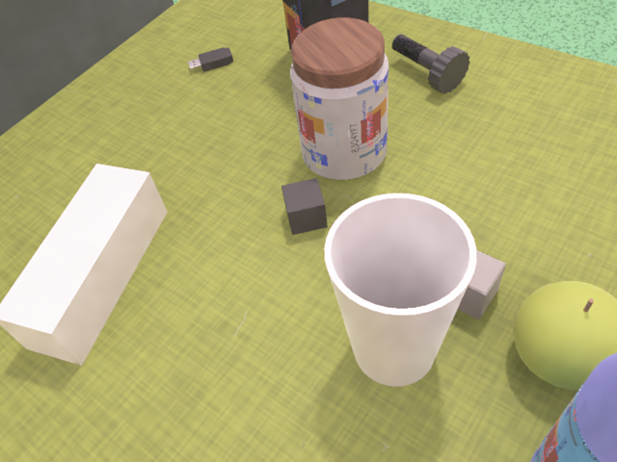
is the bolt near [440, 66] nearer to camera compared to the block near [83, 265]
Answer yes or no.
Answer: No
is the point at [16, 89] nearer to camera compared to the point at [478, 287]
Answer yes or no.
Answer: No
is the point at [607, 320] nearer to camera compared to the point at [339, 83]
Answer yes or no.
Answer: Yes
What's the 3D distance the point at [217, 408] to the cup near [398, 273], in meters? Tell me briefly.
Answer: About 0.142 m, straight-line.
